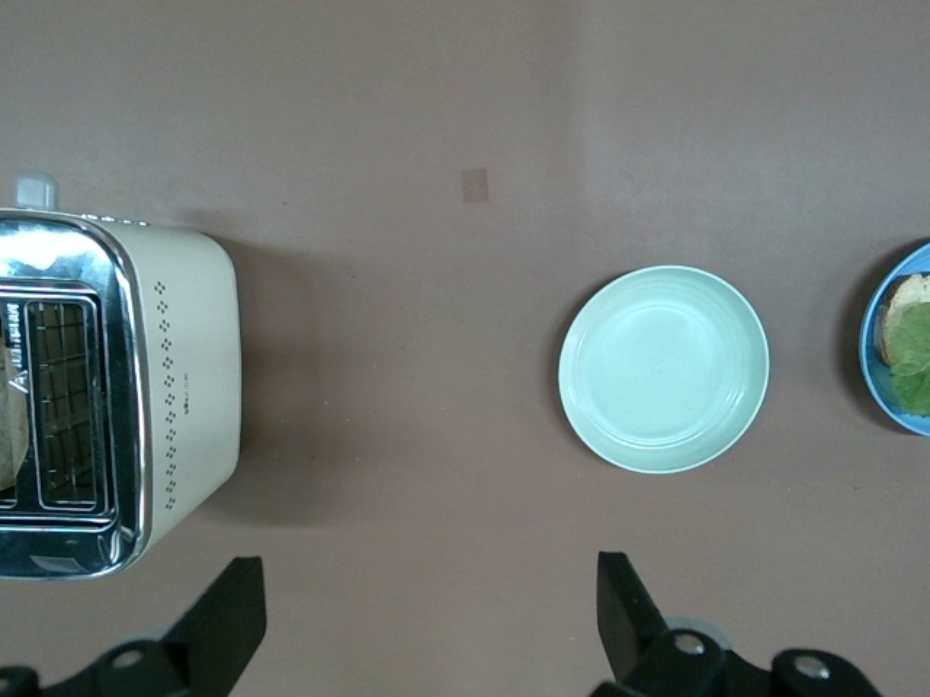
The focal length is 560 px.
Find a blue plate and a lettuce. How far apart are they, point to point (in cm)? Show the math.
Blue plate: pixel (876, 373), depth ≈ 53.3 cm
Lettuce: pixel (908, 340), depth ≈ 51.5 cm
Gap in the image plane ≈ 3.6 cm
Depth gap = 53.3 − 51.5 = 1.8 cm
Straight-line distance = √(gap in the image plane² + depth gap²) = √(3.6² + 1.8²) = 4.0 cm
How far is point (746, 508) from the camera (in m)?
0.570
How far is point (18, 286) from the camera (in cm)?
34.9
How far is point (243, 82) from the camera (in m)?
0.504
